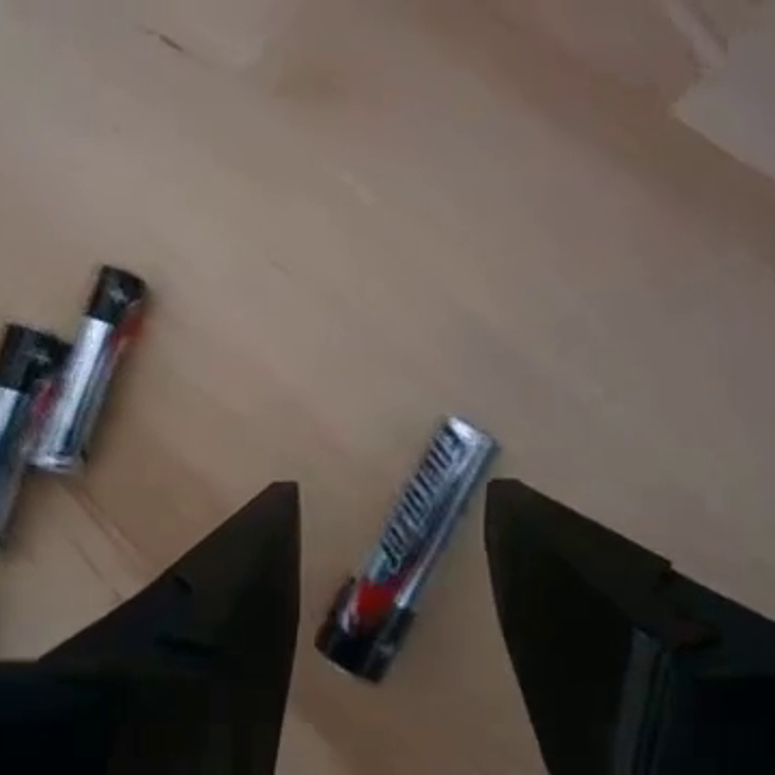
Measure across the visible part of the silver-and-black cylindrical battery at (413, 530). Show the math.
True size ≈ 4.9 cm
Edges: (344, 667), (467, 423)
Apparent size = sqrt((467 - 344)^2 + (667 - 423)^2) = 273 px
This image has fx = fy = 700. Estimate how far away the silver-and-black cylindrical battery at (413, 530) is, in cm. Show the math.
Depth = focal length * true size / apparent size = 700 * 4.9 / 273 = 12.6 cm
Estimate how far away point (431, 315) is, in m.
0.141
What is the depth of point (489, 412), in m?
0.136
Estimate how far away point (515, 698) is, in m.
0.127
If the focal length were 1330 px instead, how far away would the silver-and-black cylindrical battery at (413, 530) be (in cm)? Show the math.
Depth = focal length * true size / apparent size = 1330 * 4.9 / 273 = 23.9 cm
